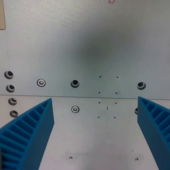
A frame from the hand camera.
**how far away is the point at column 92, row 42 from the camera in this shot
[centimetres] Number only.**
34.4

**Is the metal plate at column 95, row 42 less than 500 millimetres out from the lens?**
yep

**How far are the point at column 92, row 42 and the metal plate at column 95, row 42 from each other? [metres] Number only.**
0.005

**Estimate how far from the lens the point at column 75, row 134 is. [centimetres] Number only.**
41.1

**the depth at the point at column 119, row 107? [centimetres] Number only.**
38.7

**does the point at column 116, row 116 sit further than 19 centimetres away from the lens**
yep

